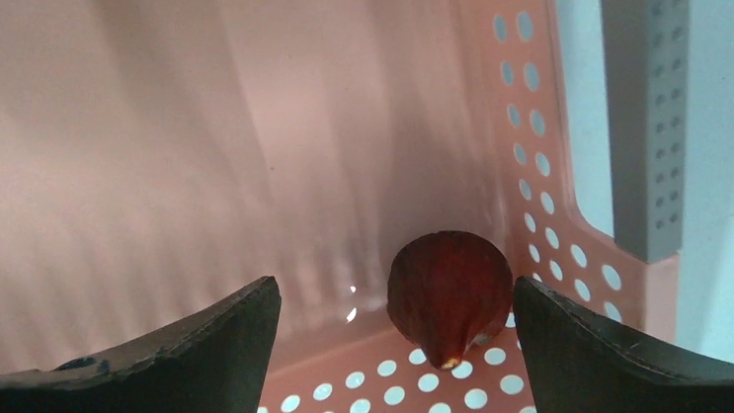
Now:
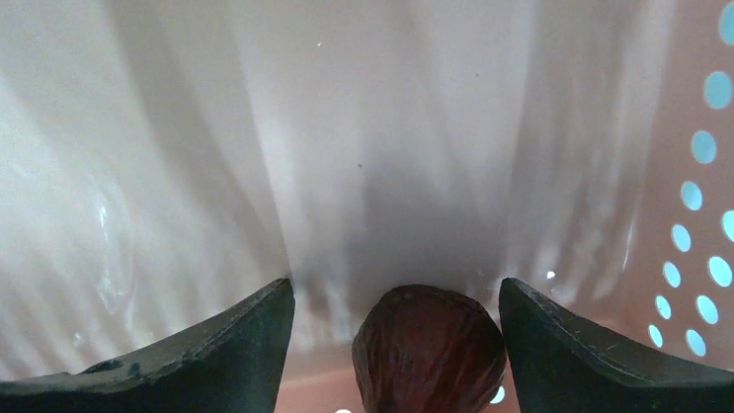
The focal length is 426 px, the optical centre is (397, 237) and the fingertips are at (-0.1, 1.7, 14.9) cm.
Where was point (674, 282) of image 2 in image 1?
[531, 226]
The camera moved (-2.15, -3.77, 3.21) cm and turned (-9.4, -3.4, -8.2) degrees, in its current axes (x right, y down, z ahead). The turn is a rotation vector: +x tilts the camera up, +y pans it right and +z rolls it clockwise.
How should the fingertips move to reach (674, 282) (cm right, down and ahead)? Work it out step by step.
Match in image 1: (531, 226)
Lens distortion: small
Corrected for the turn = (531, 226) rotated by (9.4, 3.4, 8.2) degrees = (567, 176)
Parallax in x = 567 − 674 = -107 px
Pixels from centre = 567 − 397 = 170 px
Depth = (focal length × move right − pixels from centre × move ahead) ÷ parallax = (426 × (-2.15) − 170 × 3.21) ÷ (-107) = (-915.9 − 545.7) ÷ (-107) = -1461.6 ÷ (-107) = 13.7 cm
Right of the camera = (x − centre x) × depth ÷ focal length = (674 − 397) × 13.7 ÷ 426 = 8.9 cm
Down from the camera = (y − centre y) × depth ÷ focal length = (282 − 237) × 13.7 ÷ 426 = 1.4 cm
From the fingertips = (right, down, depth) − fingertips = (8.9, 1.4, 13.7) − (-0.1, 1.7, 14.9) = (9.0, -0.3, -1.2) cm
Would the fingertips close on that exact spot? no
